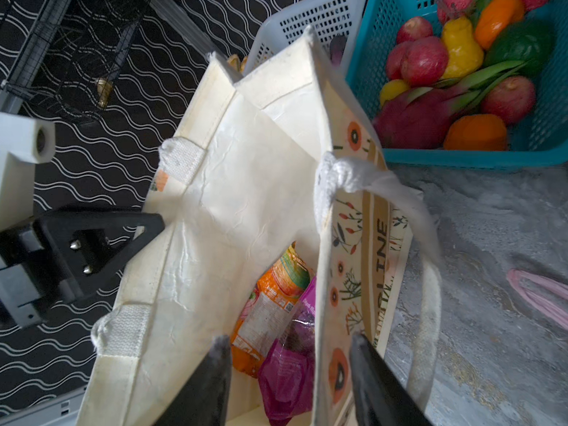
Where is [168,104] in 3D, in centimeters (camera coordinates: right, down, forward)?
(-32.7, -28.8, 70.0)

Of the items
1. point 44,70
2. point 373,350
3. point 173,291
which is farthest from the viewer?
point 44,70

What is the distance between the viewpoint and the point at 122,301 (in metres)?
0.219

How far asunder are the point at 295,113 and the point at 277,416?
0.279m

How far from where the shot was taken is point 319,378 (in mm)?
113

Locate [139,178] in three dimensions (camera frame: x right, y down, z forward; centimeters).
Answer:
(-39.0, -8.8, 67.2)

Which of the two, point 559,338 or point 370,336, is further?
point 559,338

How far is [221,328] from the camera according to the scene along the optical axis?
28.1 centimetres

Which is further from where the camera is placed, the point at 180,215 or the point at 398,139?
the point at 398,139

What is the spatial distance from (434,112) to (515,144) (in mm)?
115

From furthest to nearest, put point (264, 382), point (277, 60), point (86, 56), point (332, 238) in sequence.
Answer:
point (86, 56) → point (264, 382) → point (277, 60) → point (332, 238)

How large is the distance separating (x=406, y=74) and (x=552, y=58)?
0.159m

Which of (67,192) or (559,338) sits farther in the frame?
(67,192)

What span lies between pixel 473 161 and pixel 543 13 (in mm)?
276

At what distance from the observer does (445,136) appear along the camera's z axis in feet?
1.056

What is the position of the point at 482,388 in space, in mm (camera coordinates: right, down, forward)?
(228, 188, 277)

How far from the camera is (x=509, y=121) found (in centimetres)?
30.1

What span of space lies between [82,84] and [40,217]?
52.5 cm

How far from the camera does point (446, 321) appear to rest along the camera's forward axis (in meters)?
0.311

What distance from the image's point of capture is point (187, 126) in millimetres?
231

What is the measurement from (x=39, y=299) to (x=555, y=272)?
489 mm

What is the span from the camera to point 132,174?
65.9 cm

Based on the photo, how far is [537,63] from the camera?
0.935ft
